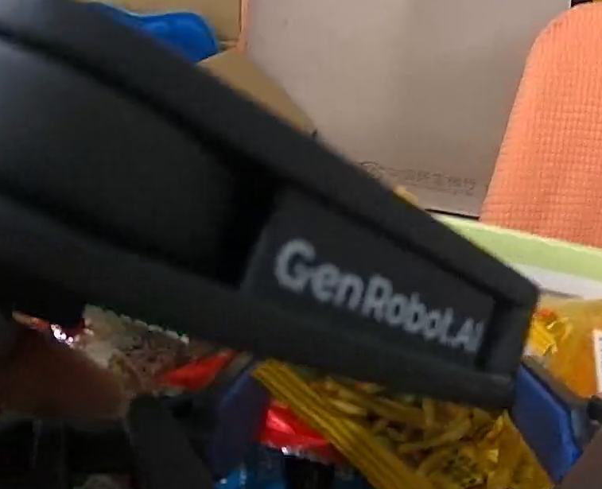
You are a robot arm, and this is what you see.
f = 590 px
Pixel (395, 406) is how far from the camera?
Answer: approx. 13.1 cm
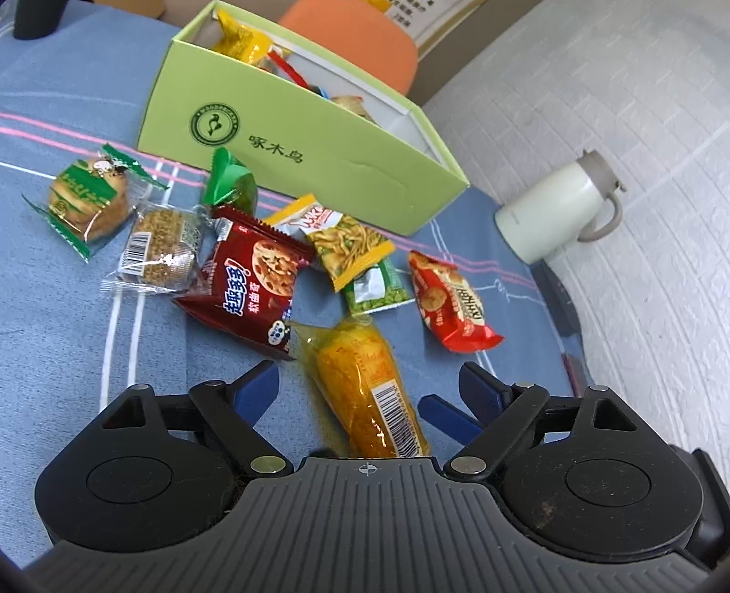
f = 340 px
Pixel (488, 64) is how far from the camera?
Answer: approx. 90.4 cm
